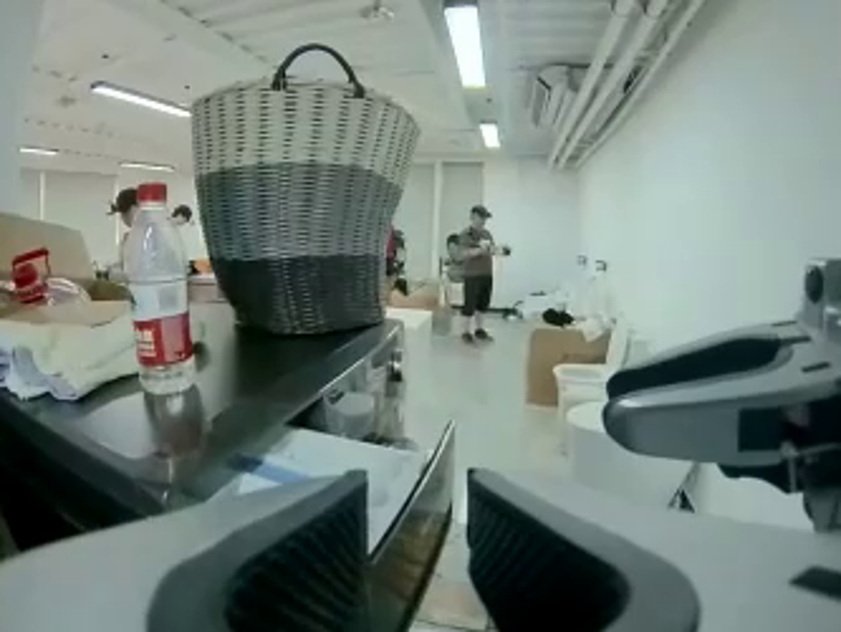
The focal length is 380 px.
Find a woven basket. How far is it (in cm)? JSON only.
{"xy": [299, 165], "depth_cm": 56.7}
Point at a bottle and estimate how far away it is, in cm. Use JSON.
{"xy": [152, 251], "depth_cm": 34.8}
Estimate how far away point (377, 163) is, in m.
0.645
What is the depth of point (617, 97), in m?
2.826
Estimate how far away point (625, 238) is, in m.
3.036
